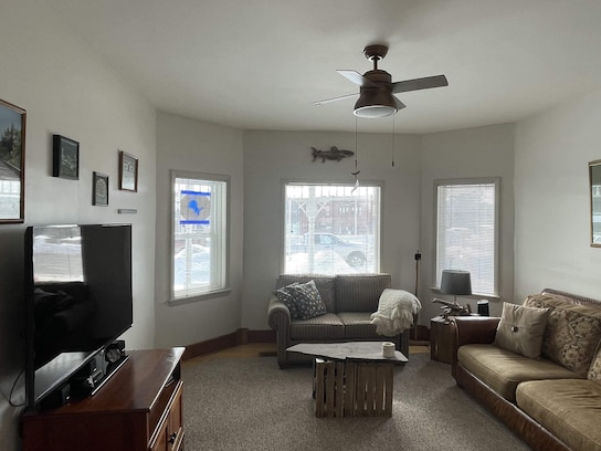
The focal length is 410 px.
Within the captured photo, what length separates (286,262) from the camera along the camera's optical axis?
5.27 m

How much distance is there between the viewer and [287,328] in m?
4.28

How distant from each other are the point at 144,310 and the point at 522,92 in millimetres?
3956

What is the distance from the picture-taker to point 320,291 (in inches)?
193

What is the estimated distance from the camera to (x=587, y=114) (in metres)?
3.57

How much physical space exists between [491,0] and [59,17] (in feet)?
7.64

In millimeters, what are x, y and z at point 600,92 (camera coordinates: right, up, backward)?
(2579, 1145, -3410)

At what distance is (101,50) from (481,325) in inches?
151

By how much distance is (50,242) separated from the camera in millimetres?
1905

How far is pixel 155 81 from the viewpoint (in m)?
3.34

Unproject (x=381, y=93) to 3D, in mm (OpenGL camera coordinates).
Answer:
(523, 850, -2581)

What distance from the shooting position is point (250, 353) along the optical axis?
4780 mm

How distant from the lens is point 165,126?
4289 millimetres

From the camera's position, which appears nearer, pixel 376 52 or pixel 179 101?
pixel 376 52

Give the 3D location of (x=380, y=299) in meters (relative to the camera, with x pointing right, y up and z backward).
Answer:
(0.94, -0.86, -4.78)

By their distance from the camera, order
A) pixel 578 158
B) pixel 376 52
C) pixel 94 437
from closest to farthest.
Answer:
pixel 94 437, pixel 376 52, pixel 578 158

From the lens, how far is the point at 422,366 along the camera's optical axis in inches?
171

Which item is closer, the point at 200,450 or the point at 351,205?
the point at 200,450

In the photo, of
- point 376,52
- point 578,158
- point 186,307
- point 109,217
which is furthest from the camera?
point 186,307

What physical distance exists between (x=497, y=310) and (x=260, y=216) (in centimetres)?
306

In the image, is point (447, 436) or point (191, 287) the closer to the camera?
point (447, 436)

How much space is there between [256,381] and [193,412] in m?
0.75

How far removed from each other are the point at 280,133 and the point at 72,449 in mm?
4012
